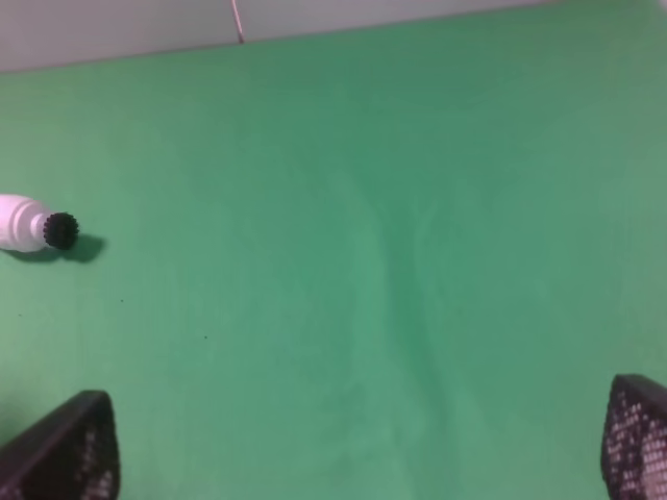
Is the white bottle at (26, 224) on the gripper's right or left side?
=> The lateral correction needed for the white bottle at (26, 224) is to the left.
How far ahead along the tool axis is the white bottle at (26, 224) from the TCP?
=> The fingertips would come level with the white bottle at (26, 224) after a forward move of 12.9 in.
